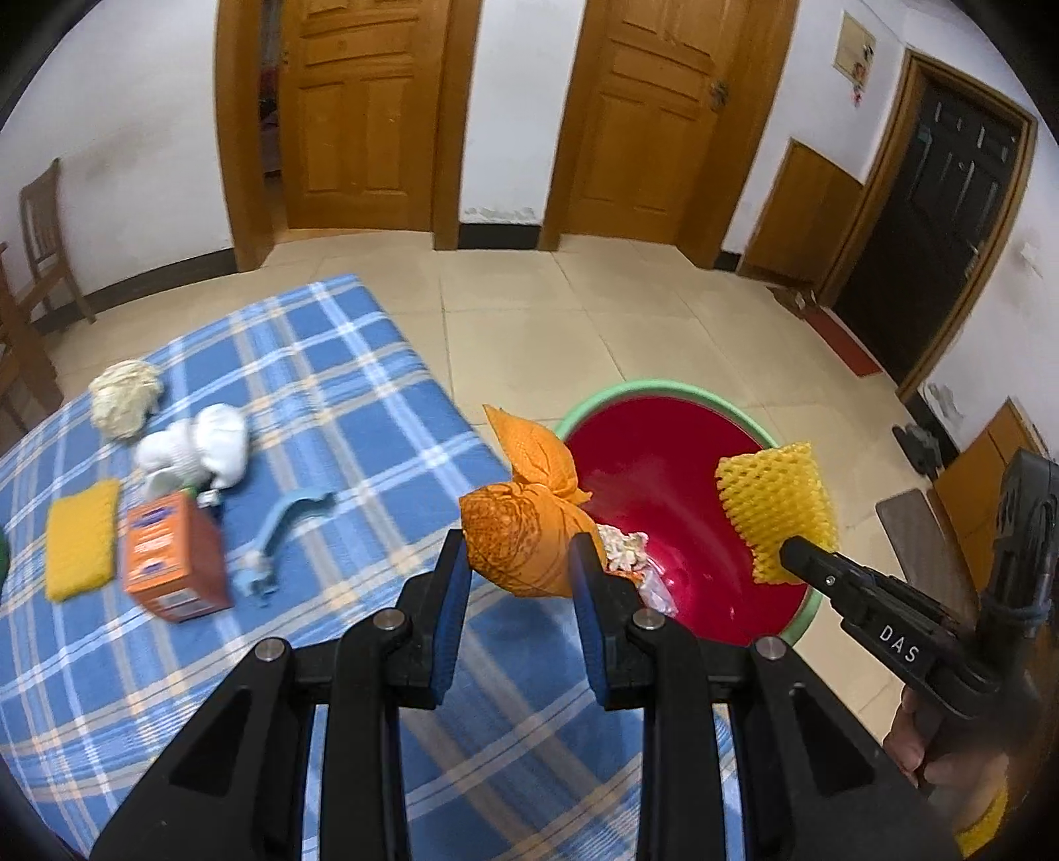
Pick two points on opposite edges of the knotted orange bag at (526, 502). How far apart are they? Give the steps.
True span ≈ 6.5 cm
Edges: (509, 414), (545, 597)
Span in the image = √((545 - 509)² + (597 - 414)²) = 187 px
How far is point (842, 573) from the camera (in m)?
0.13
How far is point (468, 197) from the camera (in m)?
1.41
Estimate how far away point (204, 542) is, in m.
0.15
